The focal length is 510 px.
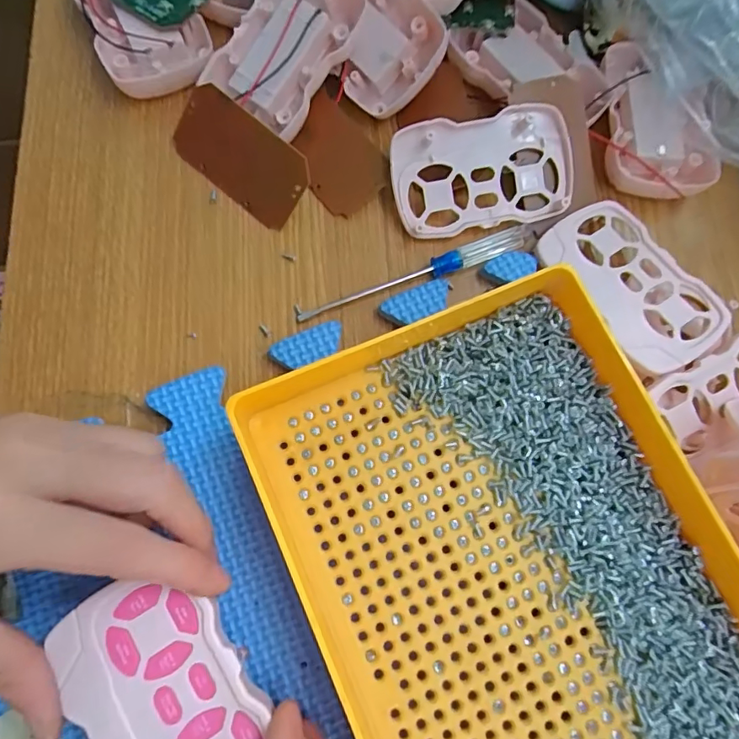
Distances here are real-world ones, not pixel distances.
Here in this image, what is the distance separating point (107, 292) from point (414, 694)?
0.217 meters

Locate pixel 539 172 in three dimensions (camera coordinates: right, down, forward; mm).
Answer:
(84, -98, 255)

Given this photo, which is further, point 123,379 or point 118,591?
point 123,379

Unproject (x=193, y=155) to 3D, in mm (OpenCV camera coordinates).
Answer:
(-89, -108, 257)

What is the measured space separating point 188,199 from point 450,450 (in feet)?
0.580

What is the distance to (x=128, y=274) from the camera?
0.247 m

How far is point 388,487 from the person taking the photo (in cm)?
20.5

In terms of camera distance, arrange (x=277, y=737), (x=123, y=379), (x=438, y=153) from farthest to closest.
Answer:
1. (x=438, y=153)
2. (x=123, y=379)
3. (x=277, y=737)

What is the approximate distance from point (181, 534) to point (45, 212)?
0.583ft

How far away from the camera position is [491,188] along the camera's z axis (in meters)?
0.254

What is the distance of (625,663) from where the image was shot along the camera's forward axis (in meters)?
0.192

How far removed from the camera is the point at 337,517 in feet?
0.655

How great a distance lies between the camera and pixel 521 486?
0.206 m

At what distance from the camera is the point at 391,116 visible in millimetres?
273

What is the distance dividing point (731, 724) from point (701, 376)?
0.133 meters

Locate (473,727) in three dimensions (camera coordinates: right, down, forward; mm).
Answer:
(37, 129, 184)

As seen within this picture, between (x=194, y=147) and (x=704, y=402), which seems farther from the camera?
(x=194, y=147)

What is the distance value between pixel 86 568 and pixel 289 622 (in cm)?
8.0

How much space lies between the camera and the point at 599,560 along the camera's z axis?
7.82 inches

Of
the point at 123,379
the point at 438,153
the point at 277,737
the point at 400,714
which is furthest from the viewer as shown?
the point at 438,153

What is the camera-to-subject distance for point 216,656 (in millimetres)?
175

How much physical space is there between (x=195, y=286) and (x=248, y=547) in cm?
12.3
